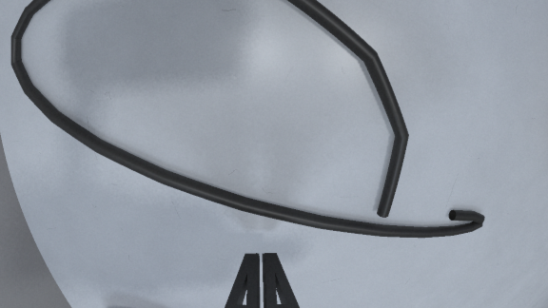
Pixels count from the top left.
[request] How much distance separates the camera from the surface at (325, 244)? A rough figure will do. Tell me briefly.
[reply] 110 millimetres from the camera.
[request] between the surface at (371, 307) and the surface at (261, 69) which is further from camera
Tell me briefly.
[reply] The surface at (371, 307) is further away.
[request] Is it the surface at (381, 240) or the surface at (123, 158) that's closer to the camera? Tell me briefly.
[reply] The surface at (123, 158) is closest.
[request] Can you tell how far the surface at (279, 165) is from the camera? A rough figure will do. Tell me briefly.
[reply] 92 millimetres.
[request] Give me the range from the camera to the surface at (61, 27). A rough figure will do. Tell me briefly.
[reply] Maybe 64 millimetres.
[request] Judging from the image, how far is the surface at (279, 165) from the surface at (371, 307)? A rough figure will do. Tell me briefly.
[reply] Roughly 126 millimetres.
[request] What is the Euclidean distance between the surface at (61, 27) and the surface at (261, 69)? A rough figure will do. Tell me briefly.
[reply] 81 millimetres
